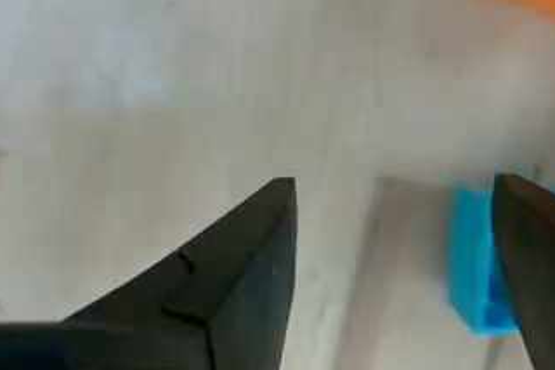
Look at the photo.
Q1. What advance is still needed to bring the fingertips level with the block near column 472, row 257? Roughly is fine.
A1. 21 mm.

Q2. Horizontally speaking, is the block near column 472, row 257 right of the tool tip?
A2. Yes.

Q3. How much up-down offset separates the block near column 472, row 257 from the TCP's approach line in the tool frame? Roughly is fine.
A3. Down 26 mm.

